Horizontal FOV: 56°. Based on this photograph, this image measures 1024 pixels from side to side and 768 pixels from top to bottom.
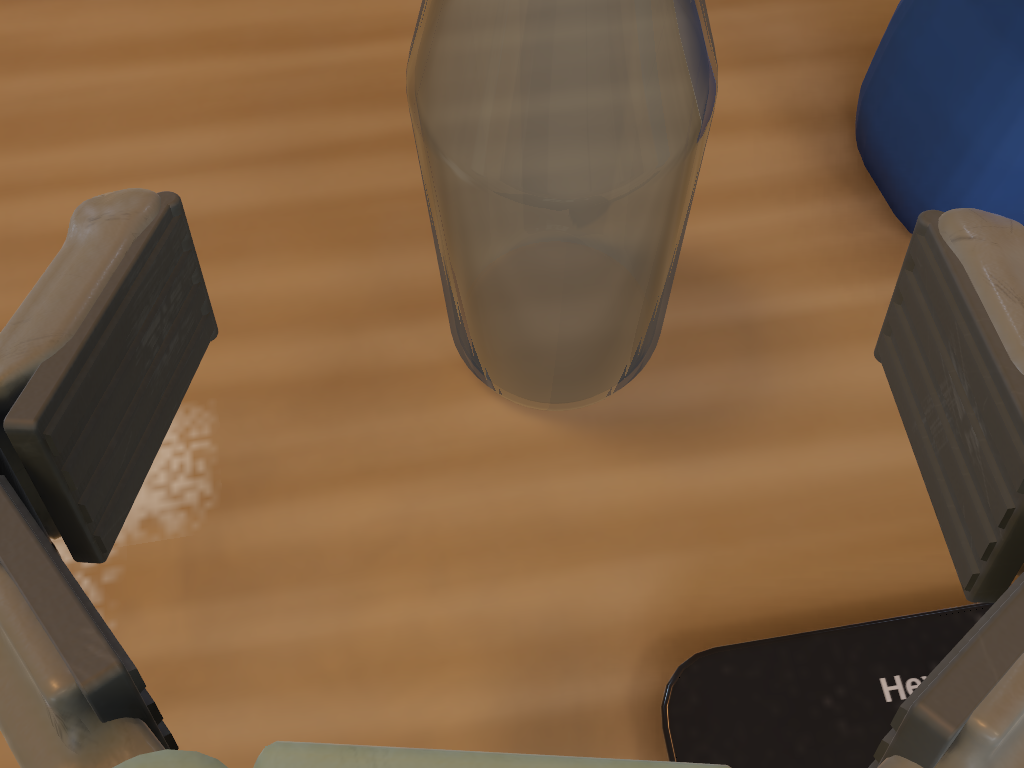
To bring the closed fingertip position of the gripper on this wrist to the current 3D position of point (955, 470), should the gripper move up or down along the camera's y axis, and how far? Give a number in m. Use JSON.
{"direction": "down", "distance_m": 0.026}

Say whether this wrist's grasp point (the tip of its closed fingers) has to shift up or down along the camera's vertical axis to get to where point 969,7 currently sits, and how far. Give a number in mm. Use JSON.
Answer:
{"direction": "up", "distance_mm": 98}

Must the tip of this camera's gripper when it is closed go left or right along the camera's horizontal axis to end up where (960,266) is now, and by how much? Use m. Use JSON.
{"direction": "right", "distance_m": 0.049}

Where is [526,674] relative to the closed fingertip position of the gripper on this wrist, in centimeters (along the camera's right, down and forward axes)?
(0.0, 10.7, 16.7)

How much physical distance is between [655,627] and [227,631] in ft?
0.449

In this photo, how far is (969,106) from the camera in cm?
30.5

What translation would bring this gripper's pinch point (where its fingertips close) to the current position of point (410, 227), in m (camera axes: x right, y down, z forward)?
(-0.043, -0.044, 0.237)

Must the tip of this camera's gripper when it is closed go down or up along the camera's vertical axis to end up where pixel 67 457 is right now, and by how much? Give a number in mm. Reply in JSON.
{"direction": "down", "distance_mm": 24}

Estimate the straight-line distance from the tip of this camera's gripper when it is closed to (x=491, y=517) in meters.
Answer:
0.198

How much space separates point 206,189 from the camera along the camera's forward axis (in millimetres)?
382

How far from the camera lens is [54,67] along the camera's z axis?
411 millimetres

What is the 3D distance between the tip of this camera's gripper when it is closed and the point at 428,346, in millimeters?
218

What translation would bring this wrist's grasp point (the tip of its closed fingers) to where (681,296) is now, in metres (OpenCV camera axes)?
(0.058, -0.016, 0.221)

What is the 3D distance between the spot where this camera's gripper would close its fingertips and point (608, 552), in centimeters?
19.7

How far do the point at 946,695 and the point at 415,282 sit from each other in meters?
0.302

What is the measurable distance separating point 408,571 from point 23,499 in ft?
0.718

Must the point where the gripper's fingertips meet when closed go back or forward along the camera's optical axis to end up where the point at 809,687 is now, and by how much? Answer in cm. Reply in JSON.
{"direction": "forward", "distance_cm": 14.6}

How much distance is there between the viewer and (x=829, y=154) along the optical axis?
14.98 inches

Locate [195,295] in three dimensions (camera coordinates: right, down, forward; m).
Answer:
(-0.044, -0.012, 0.135)

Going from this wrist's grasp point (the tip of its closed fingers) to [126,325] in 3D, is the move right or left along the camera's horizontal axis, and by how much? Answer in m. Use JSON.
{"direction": "left", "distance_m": 0.050}
